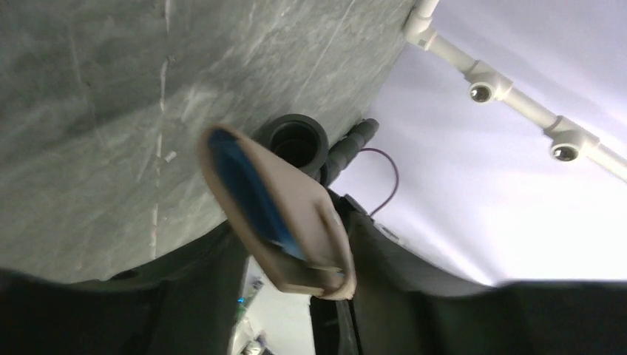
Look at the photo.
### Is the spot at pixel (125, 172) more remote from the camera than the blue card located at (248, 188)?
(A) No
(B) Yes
B

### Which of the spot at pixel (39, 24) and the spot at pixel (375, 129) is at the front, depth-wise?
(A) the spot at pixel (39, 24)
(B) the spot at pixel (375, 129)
A

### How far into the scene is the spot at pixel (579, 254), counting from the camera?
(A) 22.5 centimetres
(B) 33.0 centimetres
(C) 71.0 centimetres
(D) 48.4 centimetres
C

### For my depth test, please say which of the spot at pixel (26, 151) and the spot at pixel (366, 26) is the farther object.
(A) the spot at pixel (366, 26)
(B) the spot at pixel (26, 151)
A

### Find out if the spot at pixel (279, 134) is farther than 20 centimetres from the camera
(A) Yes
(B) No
A

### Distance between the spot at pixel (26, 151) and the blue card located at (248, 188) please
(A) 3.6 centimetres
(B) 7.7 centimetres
B

